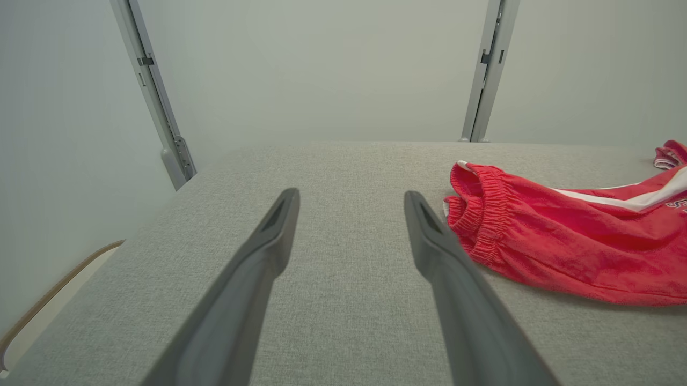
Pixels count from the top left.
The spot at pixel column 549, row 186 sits 34 cm from the camera.
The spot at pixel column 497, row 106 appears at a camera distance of 79 cm.
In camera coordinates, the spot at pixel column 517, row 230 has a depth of 22 cm.
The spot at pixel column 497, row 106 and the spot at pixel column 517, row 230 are 71 cm apart.
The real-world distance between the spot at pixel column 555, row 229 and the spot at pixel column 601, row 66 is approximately 83 cm.
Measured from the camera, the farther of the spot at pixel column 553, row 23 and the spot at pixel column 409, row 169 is the spot at pixel column 553, row 23.
